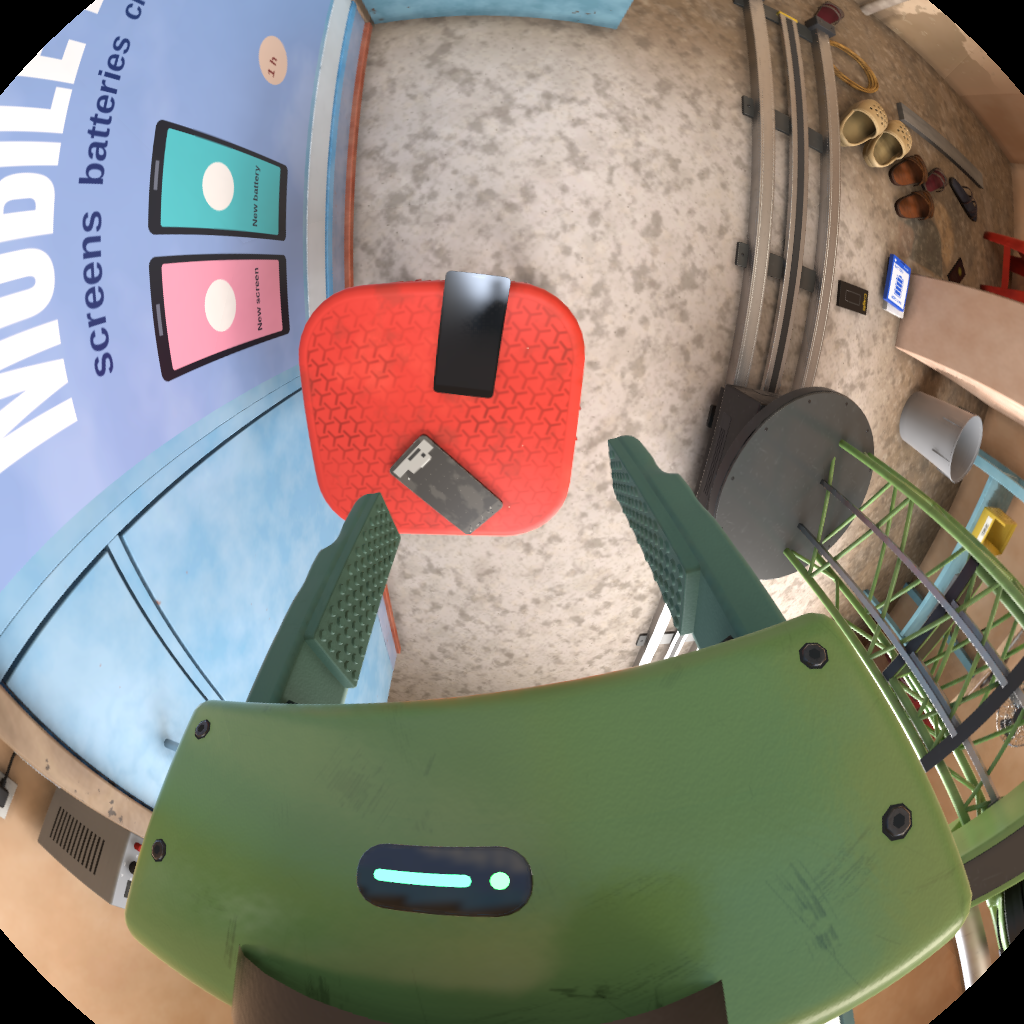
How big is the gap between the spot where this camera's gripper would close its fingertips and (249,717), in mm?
112

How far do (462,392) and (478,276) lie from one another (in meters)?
0.123

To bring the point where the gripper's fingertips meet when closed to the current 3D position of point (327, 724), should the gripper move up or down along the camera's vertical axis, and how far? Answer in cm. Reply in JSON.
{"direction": "down", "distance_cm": 4.0}

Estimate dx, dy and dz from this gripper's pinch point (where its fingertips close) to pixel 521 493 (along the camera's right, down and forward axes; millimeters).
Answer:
(17, -13, 327)

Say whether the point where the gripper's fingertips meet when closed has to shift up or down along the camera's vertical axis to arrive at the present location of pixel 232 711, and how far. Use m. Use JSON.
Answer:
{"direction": "down", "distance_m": 0.043}

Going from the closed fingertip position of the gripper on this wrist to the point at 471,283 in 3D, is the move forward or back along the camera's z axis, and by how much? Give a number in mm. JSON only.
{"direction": "forward", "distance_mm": 196}

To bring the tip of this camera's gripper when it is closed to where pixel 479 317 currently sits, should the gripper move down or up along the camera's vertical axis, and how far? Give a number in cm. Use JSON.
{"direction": "up", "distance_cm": 18.3}

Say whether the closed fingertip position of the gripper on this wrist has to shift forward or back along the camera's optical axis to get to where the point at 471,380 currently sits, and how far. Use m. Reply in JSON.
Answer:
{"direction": "forward", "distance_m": 0.250}

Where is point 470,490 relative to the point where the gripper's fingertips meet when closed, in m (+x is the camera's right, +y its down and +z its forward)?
(-0.043, -0.016, 0.316)

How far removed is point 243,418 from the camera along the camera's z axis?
16.36 inches

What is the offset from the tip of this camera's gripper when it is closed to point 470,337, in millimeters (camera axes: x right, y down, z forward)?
(-36, -165, 225)

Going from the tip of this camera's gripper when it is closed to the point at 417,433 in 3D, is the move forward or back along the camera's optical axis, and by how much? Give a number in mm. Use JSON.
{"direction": "forward", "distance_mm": 281}

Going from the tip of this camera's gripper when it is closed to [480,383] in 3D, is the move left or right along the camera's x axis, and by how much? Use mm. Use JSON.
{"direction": "left", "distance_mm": 27}

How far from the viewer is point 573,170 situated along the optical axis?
59.2 centimetres

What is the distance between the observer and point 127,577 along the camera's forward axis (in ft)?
0.743

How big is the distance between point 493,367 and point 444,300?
0.086 m

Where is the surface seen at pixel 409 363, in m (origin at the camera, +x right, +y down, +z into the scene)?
(-0.106, -0.154, 0.384)

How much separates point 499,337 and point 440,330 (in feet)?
0.196

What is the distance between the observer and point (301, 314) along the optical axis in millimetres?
529

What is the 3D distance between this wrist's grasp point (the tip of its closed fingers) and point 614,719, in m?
0.112
